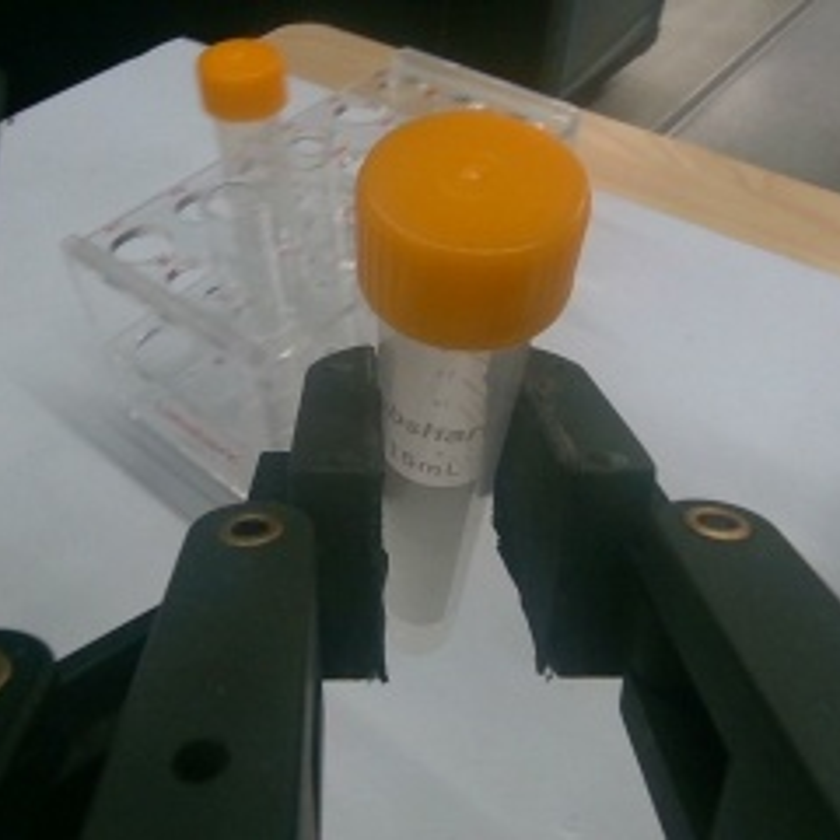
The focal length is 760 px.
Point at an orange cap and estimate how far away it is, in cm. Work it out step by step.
Pixel: (474, 190)
Endpoints: (474, 113), (474, 348)
Span in the image = 348 − 113 = 235 px
Actual span ≈ 1.9 cm
Depth = focal length × actual span ÷ span in the image = 760 × 1.9 ÷ 235 = 6.1 cm
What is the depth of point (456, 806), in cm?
18.5
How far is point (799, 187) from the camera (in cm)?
39.3
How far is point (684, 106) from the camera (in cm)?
180.4
